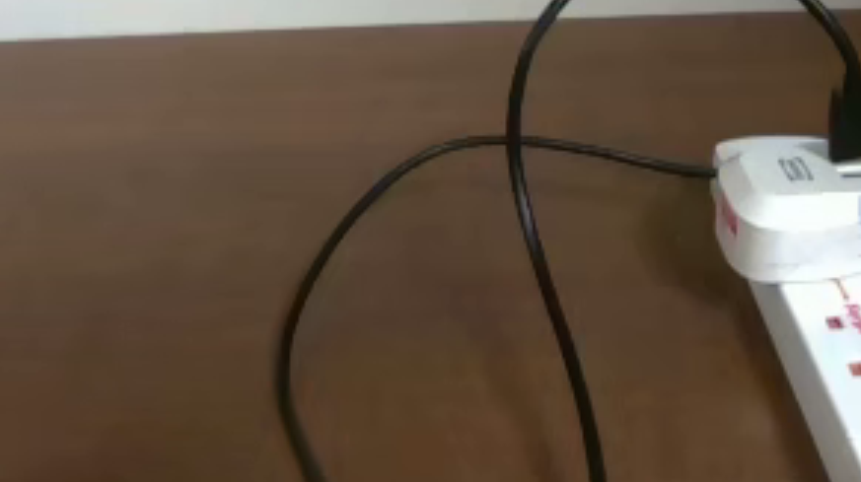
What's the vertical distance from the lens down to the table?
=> 25 cm.
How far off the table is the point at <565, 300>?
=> 0 cm.
